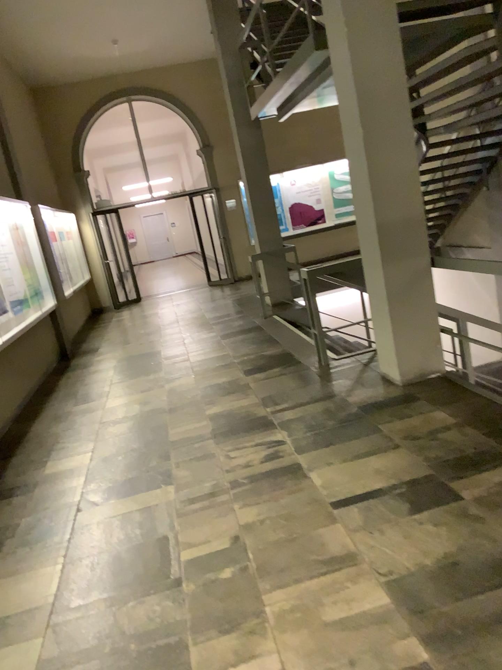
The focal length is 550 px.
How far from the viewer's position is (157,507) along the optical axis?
123 inches

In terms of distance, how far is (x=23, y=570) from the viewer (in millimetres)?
2760

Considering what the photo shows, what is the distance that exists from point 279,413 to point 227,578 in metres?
1.85

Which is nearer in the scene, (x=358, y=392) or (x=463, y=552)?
(x=463, y=552)

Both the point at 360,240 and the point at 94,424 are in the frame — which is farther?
the point at 94,424

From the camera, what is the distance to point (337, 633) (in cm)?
194

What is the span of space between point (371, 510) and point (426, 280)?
202 centimetres

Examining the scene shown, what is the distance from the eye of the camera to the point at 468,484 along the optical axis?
2.70m

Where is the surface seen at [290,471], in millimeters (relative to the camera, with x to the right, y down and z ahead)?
(234, 829, 3211)

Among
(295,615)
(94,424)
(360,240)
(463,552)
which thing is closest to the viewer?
(295,615)

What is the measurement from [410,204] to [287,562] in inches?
102

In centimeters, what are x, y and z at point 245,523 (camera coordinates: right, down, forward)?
(-2, 97, 276)

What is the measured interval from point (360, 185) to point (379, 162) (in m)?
0.20

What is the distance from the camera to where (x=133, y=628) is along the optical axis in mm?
2178

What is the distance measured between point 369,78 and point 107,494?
319 centimetres

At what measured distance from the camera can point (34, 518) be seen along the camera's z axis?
130 inches

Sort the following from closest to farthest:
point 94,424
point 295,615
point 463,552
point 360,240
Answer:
1. point 295,615
2. point 463,552
3. point 360,240
4. point 94,424

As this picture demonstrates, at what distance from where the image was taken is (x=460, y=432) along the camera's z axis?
128 inches

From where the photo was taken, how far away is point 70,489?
358 centimetres

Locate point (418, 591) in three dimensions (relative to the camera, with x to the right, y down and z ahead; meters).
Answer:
(0.62, 0.97, 2.05)

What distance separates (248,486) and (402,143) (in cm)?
247

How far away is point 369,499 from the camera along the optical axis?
8.98 feet
